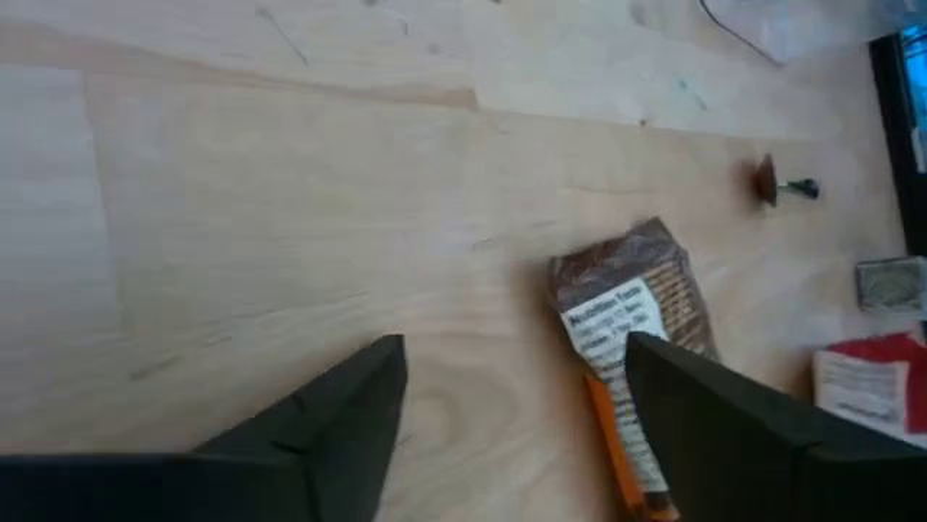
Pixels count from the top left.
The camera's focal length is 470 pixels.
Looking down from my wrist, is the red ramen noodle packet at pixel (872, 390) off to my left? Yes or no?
No
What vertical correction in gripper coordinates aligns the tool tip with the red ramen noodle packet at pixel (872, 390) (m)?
down: 0.073
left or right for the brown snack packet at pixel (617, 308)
right
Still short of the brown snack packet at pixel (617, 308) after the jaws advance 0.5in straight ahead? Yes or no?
Yes
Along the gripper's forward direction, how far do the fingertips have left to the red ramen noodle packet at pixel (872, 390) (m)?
0.087
